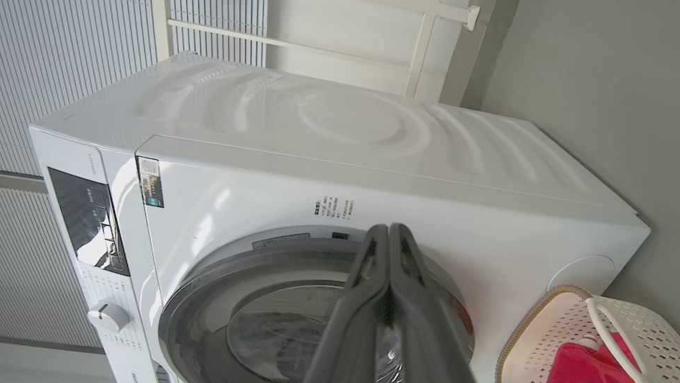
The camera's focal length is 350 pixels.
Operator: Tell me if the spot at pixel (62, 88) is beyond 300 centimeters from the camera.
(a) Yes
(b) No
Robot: b
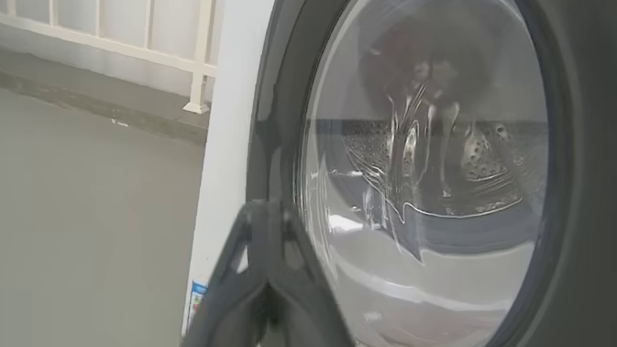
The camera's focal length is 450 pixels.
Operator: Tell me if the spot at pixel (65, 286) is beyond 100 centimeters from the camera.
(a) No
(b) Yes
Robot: a
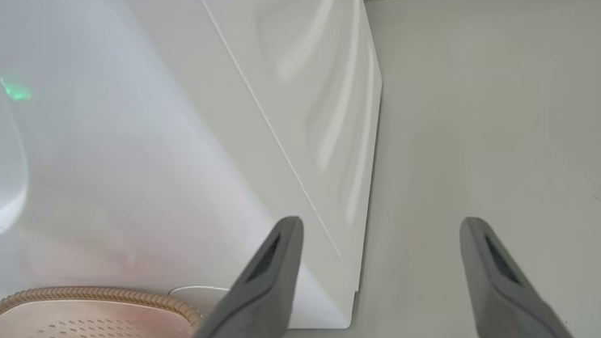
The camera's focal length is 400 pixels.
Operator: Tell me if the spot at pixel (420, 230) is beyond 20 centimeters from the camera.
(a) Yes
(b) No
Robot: a
